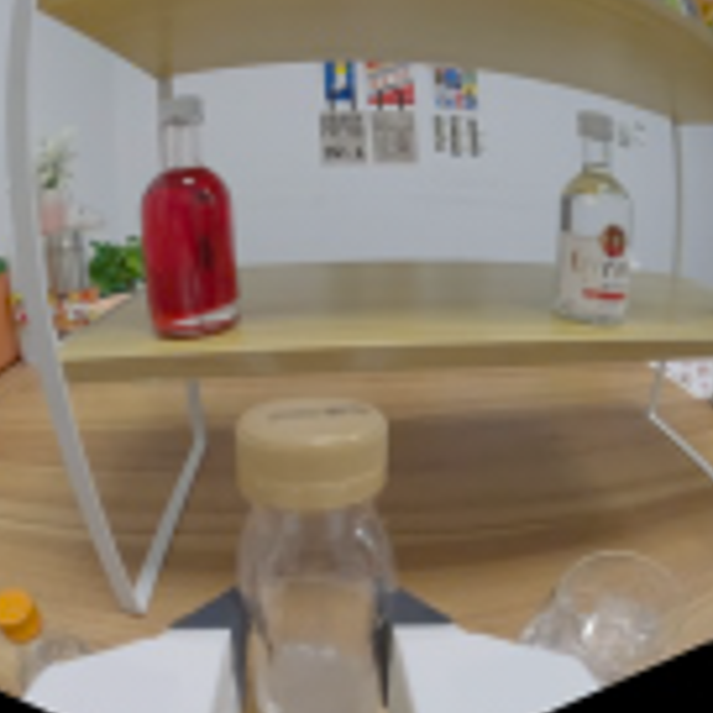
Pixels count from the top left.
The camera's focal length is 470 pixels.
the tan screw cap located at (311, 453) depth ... 0.084 m
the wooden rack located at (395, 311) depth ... 0.209 m
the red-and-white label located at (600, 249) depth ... 0.178 m
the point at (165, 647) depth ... 0.077 m
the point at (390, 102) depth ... 1.776 m
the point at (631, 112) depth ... 1.841 m
